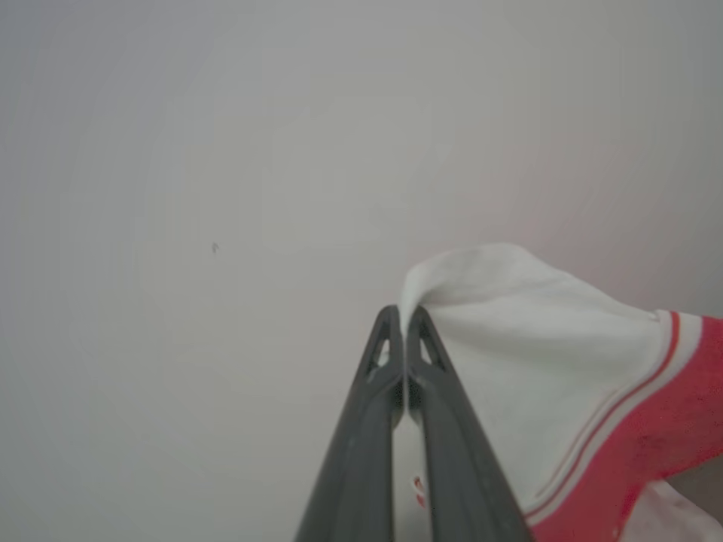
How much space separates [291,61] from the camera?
0.336m

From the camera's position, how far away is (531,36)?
342 millimetres

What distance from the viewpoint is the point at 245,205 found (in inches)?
14.30

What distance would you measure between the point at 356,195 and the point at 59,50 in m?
0.278

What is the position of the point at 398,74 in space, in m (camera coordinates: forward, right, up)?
(0.345, 0.034, 0.188)

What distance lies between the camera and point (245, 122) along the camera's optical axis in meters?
0.344

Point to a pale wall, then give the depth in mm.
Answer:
(189, 150), 346 mm

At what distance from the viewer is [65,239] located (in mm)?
352

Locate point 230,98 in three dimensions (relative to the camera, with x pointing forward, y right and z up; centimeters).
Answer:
(34.0, -11.8, 15.5)

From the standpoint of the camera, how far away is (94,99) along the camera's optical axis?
0.329 m

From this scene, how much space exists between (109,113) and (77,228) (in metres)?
0.106

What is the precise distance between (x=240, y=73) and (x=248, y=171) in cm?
8.6

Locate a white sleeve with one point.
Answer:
(527, 354)

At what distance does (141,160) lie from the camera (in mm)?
344

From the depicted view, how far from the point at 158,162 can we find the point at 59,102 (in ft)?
0.301

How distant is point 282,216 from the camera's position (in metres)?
0.371
